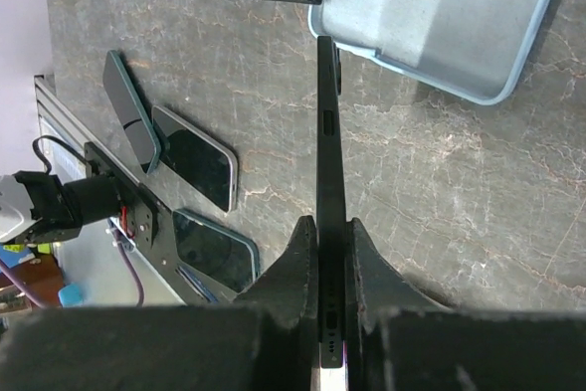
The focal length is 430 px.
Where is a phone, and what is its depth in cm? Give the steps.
Location: (125, 100)
Edge pixels: (106, 58), (156, 165)
Span in pixels = √((156 − 106)² + (165 − 58)²) = 118 px
Actual span ≈ 14.8 cm
Distance = focal length × actual span ÷ span in pixels = 430 × 14.8 ÷ 118 = 53.9 cm
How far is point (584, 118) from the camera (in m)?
0.22
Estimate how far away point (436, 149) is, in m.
0.28
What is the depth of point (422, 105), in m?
0.28
